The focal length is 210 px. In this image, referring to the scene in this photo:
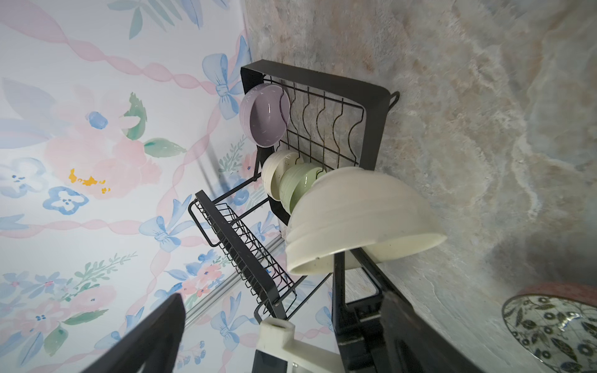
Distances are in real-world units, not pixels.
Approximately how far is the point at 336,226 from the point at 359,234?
15 mm

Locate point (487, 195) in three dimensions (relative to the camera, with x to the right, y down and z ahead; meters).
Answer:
(0.246, 0.009, 0.254)

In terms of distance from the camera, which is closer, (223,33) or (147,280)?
(223,33)

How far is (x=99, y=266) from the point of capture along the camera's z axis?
51.7 centimetres

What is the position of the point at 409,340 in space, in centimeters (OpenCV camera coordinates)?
(4.7, 5.4, 7.9)

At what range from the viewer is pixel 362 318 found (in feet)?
0.567

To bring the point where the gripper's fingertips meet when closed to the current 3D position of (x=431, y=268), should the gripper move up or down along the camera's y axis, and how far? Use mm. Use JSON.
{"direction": "down", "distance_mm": 86}

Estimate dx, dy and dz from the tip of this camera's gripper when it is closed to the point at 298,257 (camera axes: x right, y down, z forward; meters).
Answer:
(0.008, -0.006, 0.048)

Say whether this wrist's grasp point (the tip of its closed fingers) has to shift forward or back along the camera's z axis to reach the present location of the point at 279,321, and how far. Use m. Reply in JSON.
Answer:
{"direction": "forward", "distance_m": 0.116}

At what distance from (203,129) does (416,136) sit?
0.452 m

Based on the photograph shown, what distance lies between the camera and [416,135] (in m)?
0.287

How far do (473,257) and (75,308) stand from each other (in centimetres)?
85.5

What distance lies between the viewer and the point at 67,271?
0.476m

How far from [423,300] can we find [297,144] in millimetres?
416

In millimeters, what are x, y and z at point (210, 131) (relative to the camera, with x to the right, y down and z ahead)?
(-190, -131, 534)

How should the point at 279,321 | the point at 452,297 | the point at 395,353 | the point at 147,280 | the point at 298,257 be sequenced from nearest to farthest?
the point at 395,353, the point at 298,257, the point at 279,321, the point at 452,297, the point at 147,280

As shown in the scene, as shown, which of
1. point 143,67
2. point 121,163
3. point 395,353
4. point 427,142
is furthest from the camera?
point 121,163

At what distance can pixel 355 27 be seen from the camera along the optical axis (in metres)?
0.282

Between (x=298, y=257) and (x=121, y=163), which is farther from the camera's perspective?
(x=121, y=163)

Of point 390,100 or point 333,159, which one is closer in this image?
point 390,100

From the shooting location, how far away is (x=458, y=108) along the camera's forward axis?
23.7cm

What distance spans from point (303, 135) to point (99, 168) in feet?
1.407

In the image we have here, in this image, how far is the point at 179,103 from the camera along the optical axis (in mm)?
457

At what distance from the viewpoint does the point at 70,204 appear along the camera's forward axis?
0.421 m

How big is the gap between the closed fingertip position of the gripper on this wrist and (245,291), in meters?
0.871

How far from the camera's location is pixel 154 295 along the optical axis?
0.668 m

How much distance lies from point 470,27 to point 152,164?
569mm
